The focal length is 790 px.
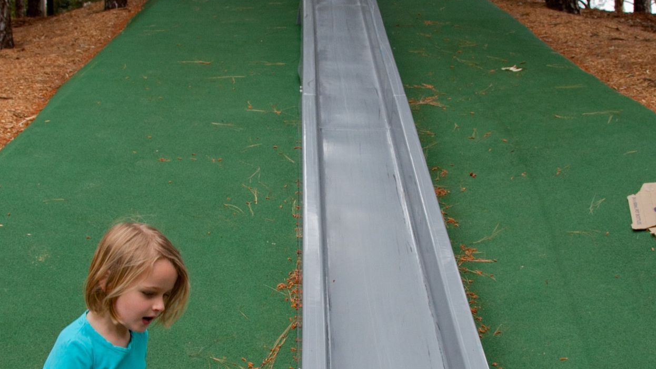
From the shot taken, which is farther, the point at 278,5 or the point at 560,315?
the point at 278,5

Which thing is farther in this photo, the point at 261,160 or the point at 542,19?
the point at 542,19

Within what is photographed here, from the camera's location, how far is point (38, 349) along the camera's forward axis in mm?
4009

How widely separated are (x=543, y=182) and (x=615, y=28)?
22.1 feet

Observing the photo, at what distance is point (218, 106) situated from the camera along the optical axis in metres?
7.24

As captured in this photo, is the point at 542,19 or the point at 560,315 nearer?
the point at 560,315

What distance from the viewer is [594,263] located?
4.93m

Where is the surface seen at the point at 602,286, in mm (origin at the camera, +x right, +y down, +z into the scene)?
(1661, 618, 4707)

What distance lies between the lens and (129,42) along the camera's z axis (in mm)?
9297

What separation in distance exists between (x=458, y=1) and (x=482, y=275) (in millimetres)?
7876

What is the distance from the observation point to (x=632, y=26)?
12.6 metres

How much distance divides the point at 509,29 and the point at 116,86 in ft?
17.2

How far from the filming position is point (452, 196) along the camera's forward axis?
19.1 feet

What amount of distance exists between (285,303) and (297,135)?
241 cm

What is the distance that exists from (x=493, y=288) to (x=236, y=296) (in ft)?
5.07

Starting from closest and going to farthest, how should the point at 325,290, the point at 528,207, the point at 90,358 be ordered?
the point at 90,358
the point at 325,290
the point at 528,207

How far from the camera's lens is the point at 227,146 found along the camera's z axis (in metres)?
6.37

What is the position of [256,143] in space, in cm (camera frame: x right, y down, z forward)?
(-57, -32, 643)

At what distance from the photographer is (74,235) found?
5009 mm

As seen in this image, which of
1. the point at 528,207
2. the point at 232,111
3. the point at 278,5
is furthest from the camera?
the point at 278,5

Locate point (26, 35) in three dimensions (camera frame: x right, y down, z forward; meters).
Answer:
(-4.46, -2.21, 12.06)

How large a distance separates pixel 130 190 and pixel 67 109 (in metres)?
1.82

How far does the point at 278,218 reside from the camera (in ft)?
17.6
